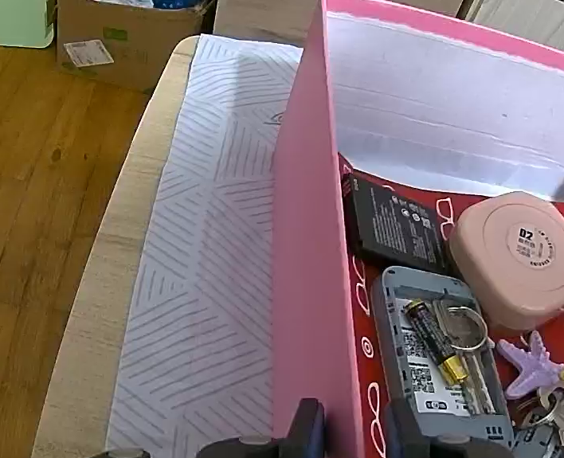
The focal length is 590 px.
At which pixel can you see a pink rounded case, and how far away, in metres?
[525, 260], 0.292 metres

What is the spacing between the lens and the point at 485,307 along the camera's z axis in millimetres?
291

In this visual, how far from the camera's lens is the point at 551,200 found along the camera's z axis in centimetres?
37.6

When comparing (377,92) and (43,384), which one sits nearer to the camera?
(377,92)

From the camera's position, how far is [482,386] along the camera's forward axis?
0.259m

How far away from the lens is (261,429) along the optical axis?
244 mm

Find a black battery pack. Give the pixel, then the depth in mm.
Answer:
(393, 232), 298 mm

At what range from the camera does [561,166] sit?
355 mm

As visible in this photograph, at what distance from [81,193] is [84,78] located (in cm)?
36.7

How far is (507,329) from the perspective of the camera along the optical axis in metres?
0.292

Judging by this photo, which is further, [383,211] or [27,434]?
[27,434]

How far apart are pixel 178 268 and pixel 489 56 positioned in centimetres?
19.7

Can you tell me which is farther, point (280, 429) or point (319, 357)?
point (280, 429)

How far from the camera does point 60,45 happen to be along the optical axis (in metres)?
1.326

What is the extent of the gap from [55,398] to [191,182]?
13.7cm

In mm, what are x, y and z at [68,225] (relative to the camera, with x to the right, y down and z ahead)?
(-428, -11, 1140)

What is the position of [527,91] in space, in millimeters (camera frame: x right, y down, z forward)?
(138, -81, 314)

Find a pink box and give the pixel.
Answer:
[318, 229]

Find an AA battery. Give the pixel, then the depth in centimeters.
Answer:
(433, 336), 26.5 centimeters

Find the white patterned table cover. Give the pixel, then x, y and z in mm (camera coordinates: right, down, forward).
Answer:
(214, 229), at (-35, 0, 305)

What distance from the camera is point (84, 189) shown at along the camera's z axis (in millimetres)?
1201

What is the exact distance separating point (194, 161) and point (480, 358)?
18.6cm
